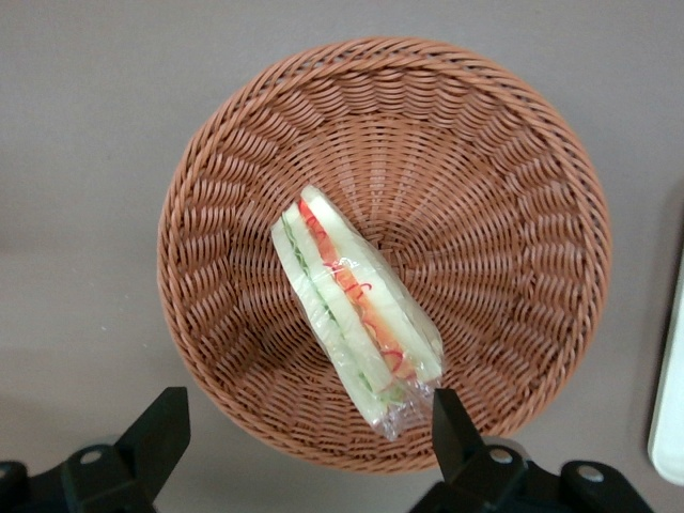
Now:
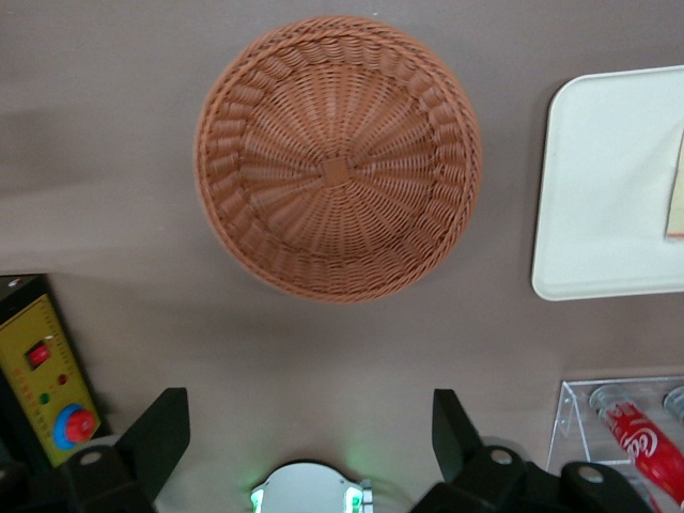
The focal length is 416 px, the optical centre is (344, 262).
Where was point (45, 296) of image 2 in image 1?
out of view
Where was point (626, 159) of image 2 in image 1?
out of view
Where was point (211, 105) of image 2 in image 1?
[195, 155]
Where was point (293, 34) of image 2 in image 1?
[335, 60]
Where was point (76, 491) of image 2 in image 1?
on the gripper
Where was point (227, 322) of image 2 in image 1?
[185, 473]
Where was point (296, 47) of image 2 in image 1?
[337, 81]
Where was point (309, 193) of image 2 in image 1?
hidden
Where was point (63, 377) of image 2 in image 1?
out of view
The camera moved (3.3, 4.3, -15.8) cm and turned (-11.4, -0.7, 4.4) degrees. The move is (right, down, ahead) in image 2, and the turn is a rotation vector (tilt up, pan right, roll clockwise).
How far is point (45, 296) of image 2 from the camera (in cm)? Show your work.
Same point in image 1: out of view, so can't triangulate
Depth ≈ 53.6 cm
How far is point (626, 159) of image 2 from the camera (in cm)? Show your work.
Same point in image 1: out of view, so can't triangulate
Depth ≈ 46.3 cm
